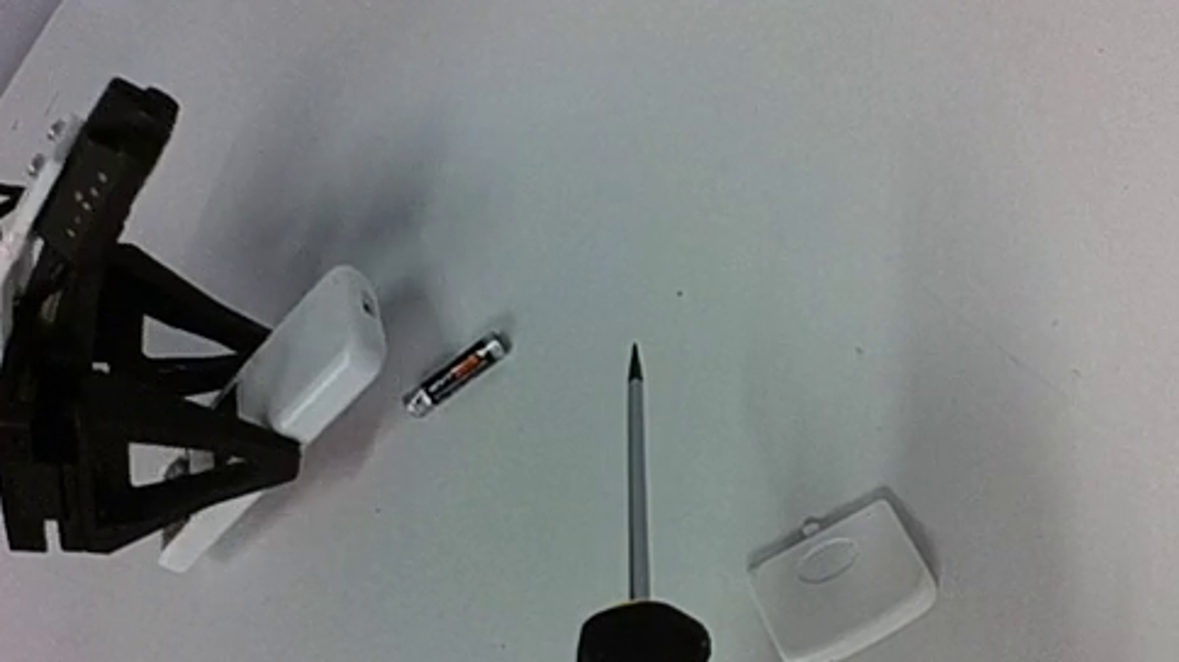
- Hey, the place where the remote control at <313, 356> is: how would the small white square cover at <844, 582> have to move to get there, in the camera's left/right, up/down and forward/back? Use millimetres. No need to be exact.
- 170 millimeters to the left, 67 millimeters up, 34 millimeters forward
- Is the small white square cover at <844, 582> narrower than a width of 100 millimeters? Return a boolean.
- True
